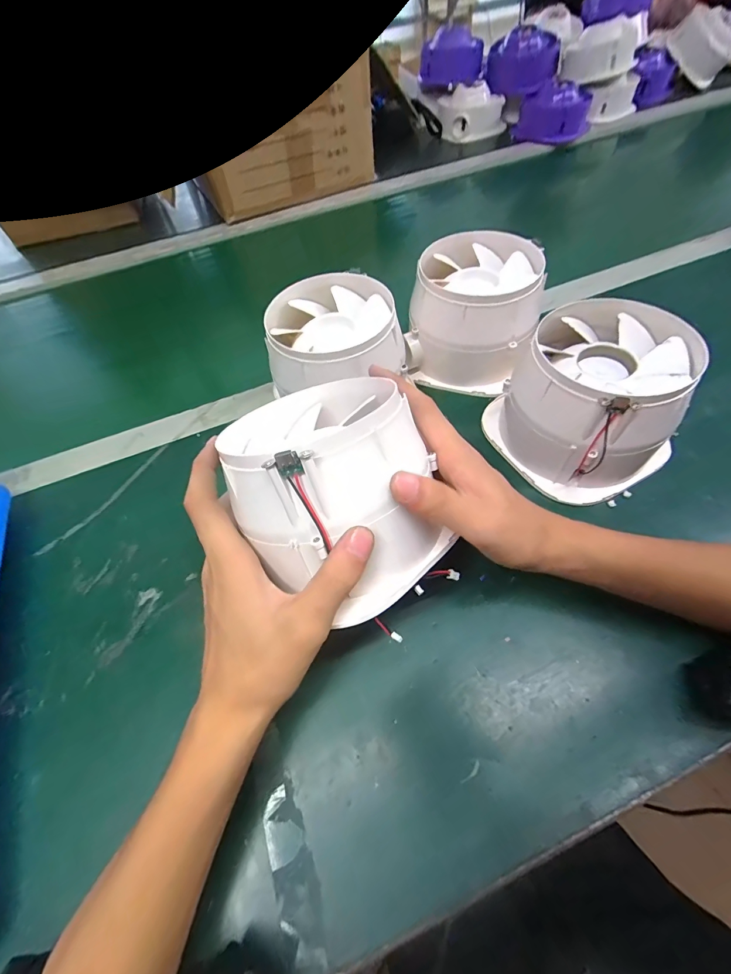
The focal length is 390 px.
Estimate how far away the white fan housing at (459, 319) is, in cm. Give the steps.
Edge pixels: (478, 230), (478, 396)
Real size ≈ 17.0 cm
Size in pixels = 396 - 230 = 166 px
Distance = focal length * real size / size in pixels = 390 * 17.0 / 166 = 39.9 cm
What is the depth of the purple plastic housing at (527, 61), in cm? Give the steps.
Edge pixels: (486, 61), (559, 61)
Real size ≈ 14.1 cm
Size in pixels = 559 - 486 = 73 px
Distance = focal length * real size / size in pixels = 390 * 14.1 / 73 = 75.3 cm
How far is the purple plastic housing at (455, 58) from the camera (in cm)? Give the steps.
Edge pixels: (452, 24), (452, 89)
Real size ≈ 12.9 cm
Size in pixels = 89 - 24 = 65 px
Distance = focal length * real size / size in pixels = 390 * 12.9 / 65 = 77.4 cm
